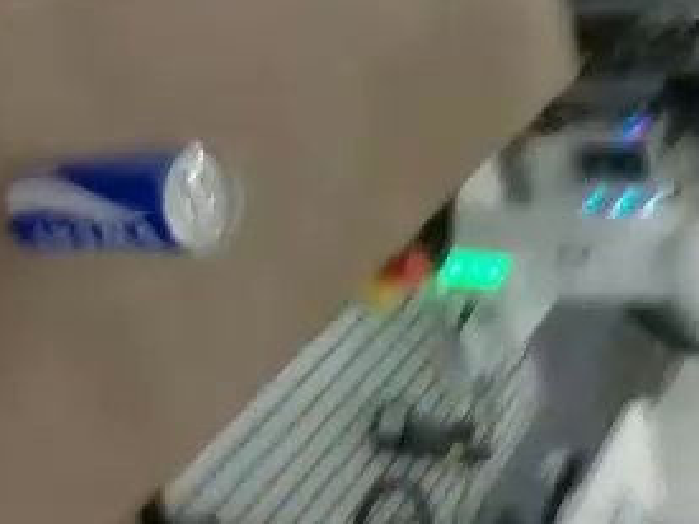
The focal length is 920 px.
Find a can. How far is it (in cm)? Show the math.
Location: (146, 199)
Endpoints: (123, 156), (123, 250)
Apparent size = 250 − 156 = 94 px
True size ≈ 4.5 cm
Depth = focal length × true size ÷ apparent size = 920 × 4.5 ÷ 94 = 44.0 cm
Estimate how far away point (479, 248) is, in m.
1.085
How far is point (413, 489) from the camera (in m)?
1.093
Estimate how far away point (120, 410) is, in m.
0.546
